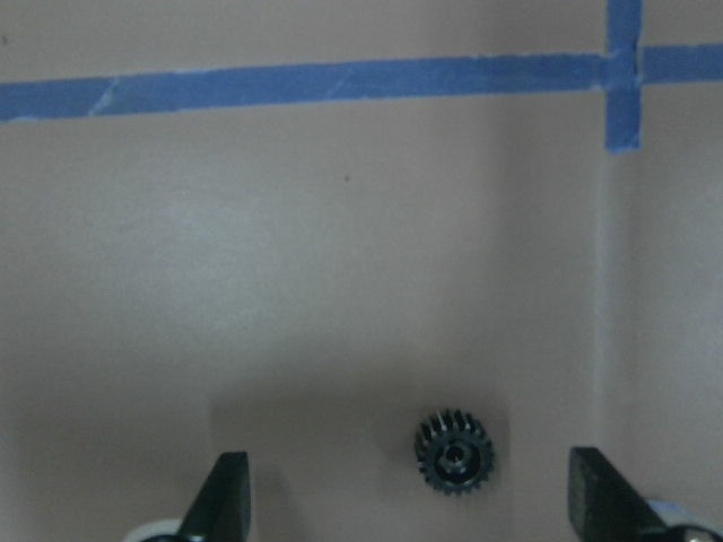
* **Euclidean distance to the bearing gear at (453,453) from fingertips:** 17mm.
